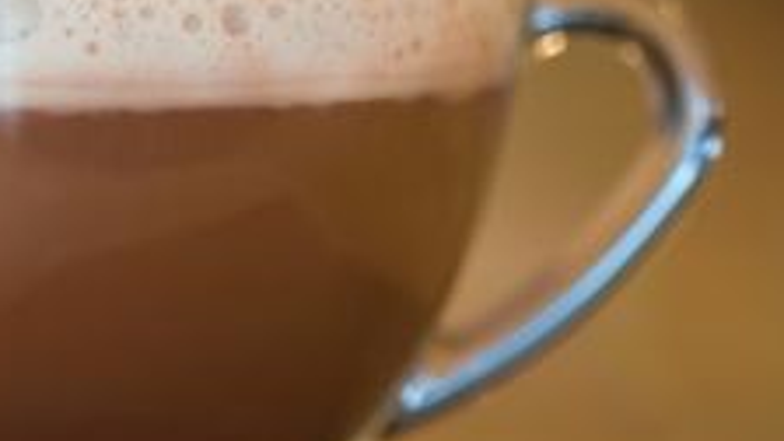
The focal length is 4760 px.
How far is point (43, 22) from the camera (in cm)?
50.4
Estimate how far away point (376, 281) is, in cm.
52.1
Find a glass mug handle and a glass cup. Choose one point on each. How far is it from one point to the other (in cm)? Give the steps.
Glass mug handle: at (614, 218), depth ≈ 54.9 cm
Glass cup: at (138, 201), depth ≈ 50.8 cm
Difference across the image ≈ 5.7 cm
Depth difference = 54.9 − 50.8 = 4.1 cm
Straight-line distance = √(difference across the image² + depth difference²) = √(5.7² + 4.1²) = 7.0 cm
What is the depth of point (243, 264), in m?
0.512
